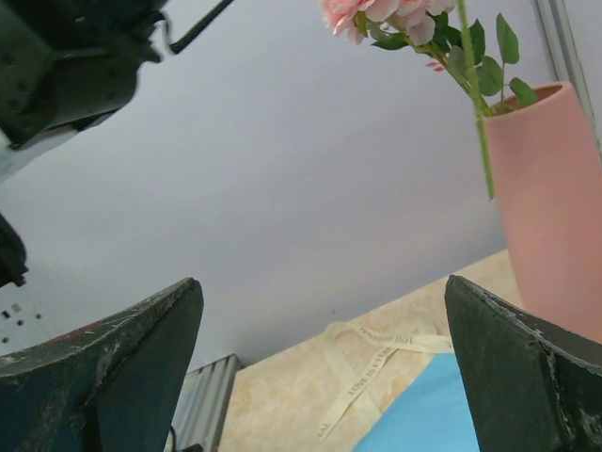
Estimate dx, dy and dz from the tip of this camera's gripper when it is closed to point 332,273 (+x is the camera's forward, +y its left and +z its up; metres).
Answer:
(0.588, -0.050, -0.065)

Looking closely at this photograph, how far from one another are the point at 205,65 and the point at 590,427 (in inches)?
26.12

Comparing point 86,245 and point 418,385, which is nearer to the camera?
point 418,385

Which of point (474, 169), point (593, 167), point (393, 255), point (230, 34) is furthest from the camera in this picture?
point (393, 255)

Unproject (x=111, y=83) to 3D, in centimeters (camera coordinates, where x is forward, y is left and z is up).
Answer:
(25.3, 11.3, 8.5)

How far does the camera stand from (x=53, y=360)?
0.077 metres

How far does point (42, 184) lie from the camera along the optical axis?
2.275 feet

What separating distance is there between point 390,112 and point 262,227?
0.944ft

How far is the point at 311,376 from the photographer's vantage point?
0.618 metres

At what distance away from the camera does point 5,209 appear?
2.351 feet

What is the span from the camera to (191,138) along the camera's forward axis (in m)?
0.668

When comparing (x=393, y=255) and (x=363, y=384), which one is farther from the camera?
(x=393, y=255)

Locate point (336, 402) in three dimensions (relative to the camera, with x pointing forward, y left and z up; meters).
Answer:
(0.542, -0.048, -0.237)

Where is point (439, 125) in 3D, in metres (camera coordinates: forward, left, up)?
(0.652, -0.228, 0.165)

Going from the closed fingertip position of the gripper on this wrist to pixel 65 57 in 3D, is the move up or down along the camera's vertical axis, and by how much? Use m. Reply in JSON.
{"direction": "up", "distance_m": 0.109}

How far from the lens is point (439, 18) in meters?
0.355

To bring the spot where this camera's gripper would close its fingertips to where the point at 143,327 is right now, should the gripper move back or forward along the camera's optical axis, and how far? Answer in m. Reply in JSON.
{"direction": "back", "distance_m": 0.045}

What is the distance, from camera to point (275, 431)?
0.551 m

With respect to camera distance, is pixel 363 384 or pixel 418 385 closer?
pixel 418 385

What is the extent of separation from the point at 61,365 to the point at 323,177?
24.51 inches

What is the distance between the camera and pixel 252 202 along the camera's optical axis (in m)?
0.700

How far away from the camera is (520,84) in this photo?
1.172ft

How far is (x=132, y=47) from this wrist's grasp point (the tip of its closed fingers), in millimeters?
183

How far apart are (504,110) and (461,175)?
0.999ft

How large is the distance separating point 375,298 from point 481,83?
0.465 m

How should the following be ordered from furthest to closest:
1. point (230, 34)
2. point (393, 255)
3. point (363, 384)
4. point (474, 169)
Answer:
1. point (393, 255)
2. point (474, 169)
3. point (230, 34)
4. point (363, 384)

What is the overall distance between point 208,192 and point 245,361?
338 millimetres
